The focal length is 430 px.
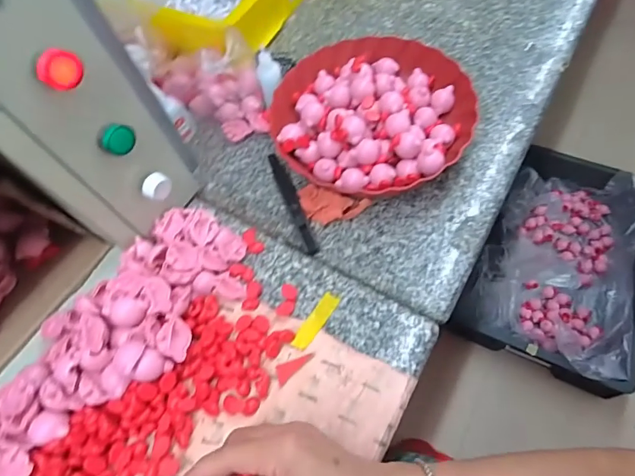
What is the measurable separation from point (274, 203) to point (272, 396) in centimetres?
21.5

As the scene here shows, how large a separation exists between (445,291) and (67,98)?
0.375 m

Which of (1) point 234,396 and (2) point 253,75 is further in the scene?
(2) point 253,75

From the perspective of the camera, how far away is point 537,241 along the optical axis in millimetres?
1181

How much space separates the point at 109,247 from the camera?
48.9 centimetres

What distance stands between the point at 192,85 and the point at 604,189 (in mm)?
1167

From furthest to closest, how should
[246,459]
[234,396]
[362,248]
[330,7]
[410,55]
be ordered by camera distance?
[330,7] → [410,55] → [362,248] → [234,396] → [246,459]

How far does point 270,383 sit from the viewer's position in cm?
40.4

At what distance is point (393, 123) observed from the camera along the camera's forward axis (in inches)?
18.91

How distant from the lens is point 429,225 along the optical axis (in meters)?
0.469

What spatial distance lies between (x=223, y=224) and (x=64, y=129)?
7.58 inches

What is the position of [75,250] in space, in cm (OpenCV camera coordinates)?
(-26.0, 1.2, 48.7)

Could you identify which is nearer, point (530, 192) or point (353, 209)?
point (353, 209)

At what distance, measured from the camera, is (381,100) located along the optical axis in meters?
0.495

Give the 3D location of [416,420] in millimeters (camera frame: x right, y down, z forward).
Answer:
(243, 440, 1053)

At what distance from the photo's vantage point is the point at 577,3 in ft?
1.989

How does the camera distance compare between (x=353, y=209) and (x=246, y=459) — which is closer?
(x=246, y=459)

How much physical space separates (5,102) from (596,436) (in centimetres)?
116.5

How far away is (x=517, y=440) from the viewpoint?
957 mm

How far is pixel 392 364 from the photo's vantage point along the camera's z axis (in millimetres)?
402

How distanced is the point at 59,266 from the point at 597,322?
1154mm

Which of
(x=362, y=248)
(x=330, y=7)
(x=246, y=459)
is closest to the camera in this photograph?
(x=246, y=459)

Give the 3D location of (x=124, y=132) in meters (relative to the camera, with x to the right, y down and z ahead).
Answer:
(-0.167, -0.094, 0.382)
